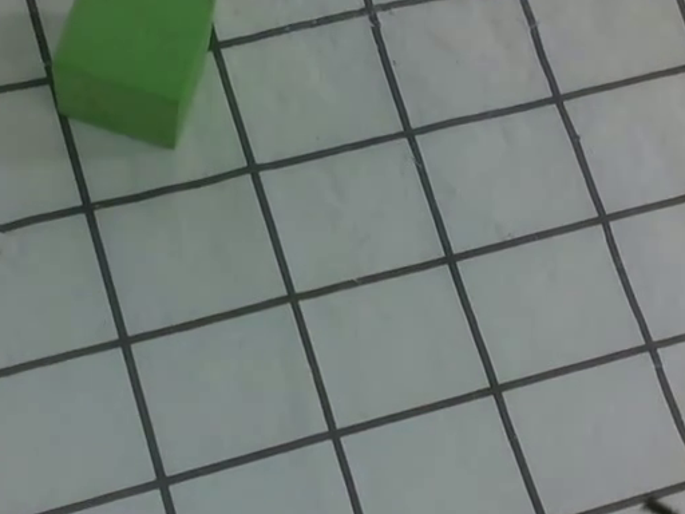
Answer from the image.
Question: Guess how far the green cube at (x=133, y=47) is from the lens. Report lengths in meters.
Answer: The depth is 0.319 meters.

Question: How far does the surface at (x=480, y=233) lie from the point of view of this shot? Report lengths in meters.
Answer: The surface at (x=480, y=233) sits about 0.360 meters away.

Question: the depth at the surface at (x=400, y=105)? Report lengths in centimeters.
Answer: About 36.8 centimeters.

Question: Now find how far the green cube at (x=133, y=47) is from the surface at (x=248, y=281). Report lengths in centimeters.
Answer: Roughly 7.2 centimeters.

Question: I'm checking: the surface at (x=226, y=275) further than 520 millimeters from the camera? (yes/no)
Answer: No

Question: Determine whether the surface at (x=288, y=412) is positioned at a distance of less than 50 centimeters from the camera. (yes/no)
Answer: Yes

